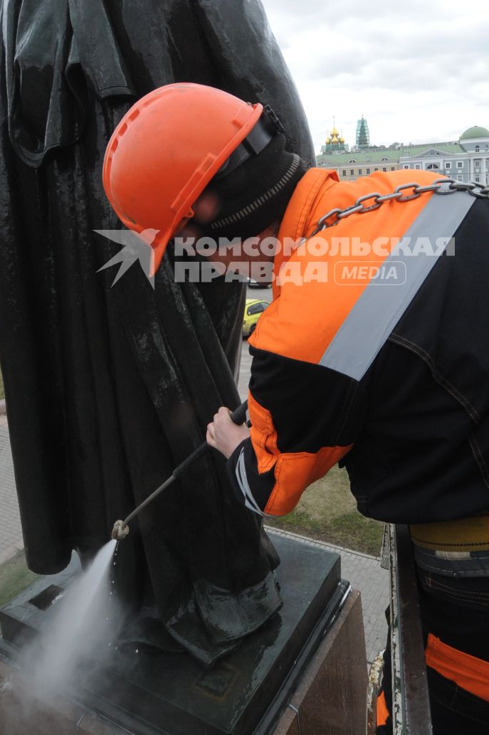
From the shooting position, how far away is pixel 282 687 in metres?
2.82

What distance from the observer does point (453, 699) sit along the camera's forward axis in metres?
1.97

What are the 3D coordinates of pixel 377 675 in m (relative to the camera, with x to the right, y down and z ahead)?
(0.72, 1.61, 3.58)

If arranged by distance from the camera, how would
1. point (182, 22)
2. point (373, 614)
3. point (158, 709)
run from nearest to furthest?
point (182, 22) → point (158, 709) → point (373, 614)

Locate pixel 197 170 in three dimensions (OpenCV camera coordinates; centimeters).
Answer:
(-13, -55, 163)

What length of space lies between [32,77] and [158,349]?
1.13 metres

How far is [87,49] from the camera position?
204 centimetres

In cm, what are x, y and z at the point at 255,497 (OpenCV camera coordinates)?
(3, 33, 171)

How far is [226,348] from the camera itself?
272cm

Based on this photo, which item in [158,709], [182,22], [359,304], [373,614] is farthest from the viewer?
[373,614]

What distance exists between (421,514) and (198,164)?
3.54 feet

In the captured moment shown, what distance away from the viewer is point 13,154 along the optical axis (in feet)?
7.69

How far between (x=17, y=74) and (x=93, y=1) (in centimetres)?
40

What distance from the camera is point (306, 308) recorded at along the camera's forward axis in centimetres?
140

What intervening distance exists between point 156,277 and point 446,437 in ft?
4.15

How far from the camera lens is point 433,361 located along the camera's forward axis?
1.37m

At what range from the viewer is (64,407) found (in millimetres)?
2769

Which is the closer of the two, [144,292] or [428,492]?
[428,492]

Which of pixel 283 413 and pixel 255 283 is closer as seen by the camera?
pixel 283 413

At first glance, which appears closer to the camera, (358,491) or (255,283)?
(358,491)

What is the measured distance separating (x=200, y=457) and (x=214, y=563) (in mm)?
496

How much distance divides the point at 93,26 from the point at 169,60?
0.29 m

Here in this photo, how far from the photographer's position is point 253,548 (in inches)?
108
